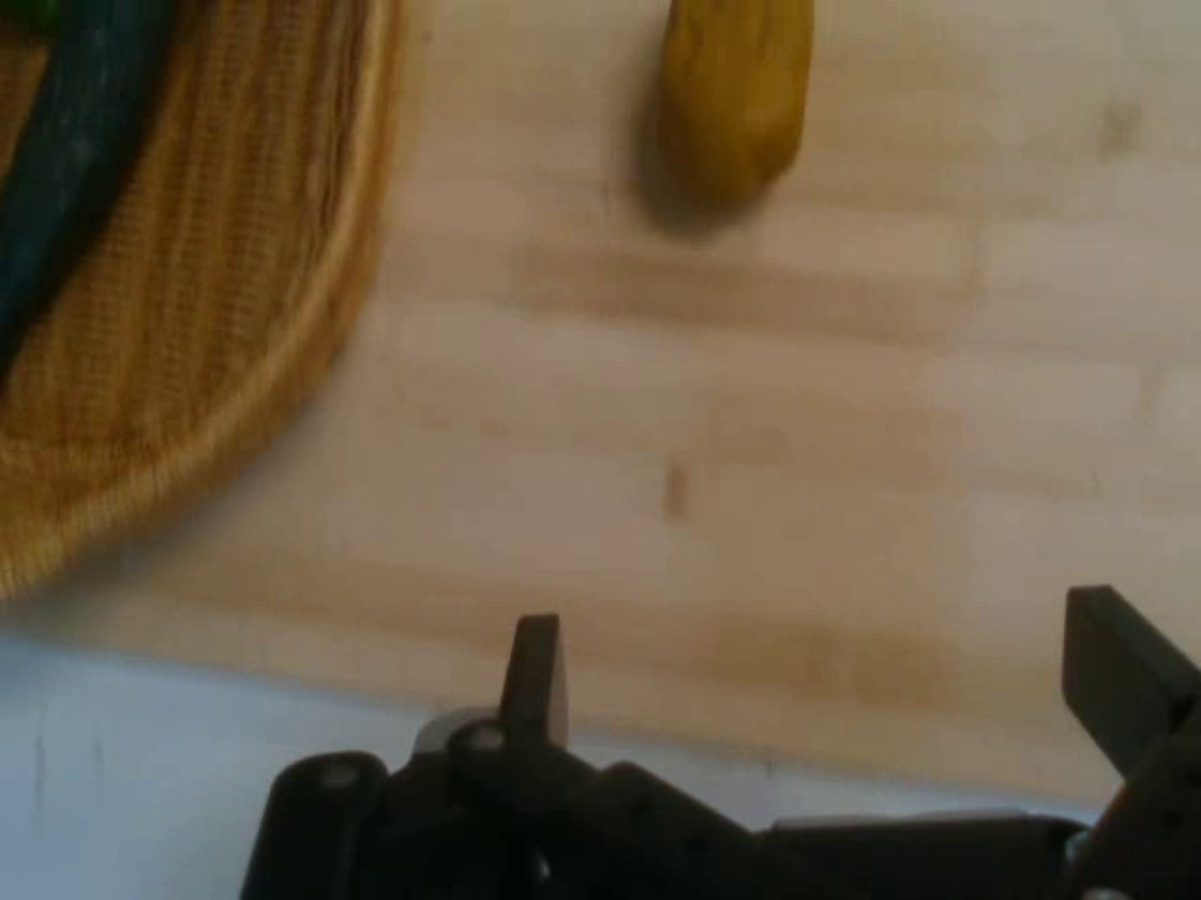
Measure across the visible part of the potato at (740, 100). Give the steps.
Physical size ≈ 4.7 cm
Edge pixels: (662, 98), (804, 103)
Size in the image = √((804 - 662)² + (103 - 98)²) = 142 px
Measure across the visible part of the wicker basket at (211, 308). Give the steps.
Physical size ≈ 10.1 cm
Edge pixels: (92, 247), (327, 361)
Size in the image = √((327 - 92)² + (361 - 247)²) = 261 px
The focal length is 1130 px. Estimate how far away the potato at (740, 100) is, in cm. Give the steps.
Distance from the camera = focal length · physical size / size in the image = 1130 · 4.7 / 142 = 37.4 cm
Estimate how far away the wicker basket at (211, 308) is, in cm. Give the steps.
Distance from the camera = focal length · physical size / size in the image = 1130 · 10.1 / 261 = 43.7 cm
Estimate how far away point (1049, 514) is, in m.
0.394
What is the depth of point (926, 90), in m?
0.417
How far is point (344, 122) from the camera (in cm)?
42.3
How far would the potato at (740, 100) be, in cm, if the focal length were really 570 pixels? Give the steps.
Distance from the camera = focal length · physical size / size in the image = 570 · 4.7 / 142 = 18.9 cm
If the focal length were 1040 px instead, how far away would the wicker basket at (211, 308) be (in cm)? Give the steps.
Distance from the camera = focal length · physical size / size in the image = 1040 · 10.1 / 261 = 40.2 cm
